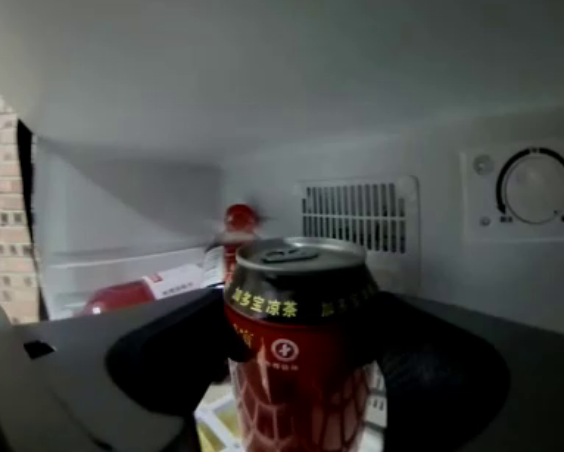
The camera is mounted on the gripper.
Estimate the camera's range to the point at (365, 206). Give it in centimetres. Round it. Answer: 16 cm
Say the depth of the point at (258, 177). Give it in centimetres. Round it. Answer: 24 cm
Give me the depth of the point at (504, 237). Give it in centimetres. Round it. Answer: 10 cm
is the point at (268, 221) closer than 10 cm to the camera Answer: no
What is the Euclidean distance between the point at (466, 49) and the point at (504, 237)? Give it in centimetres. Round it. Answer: 11 cm
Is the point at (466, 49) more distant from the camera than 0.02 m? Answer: yes
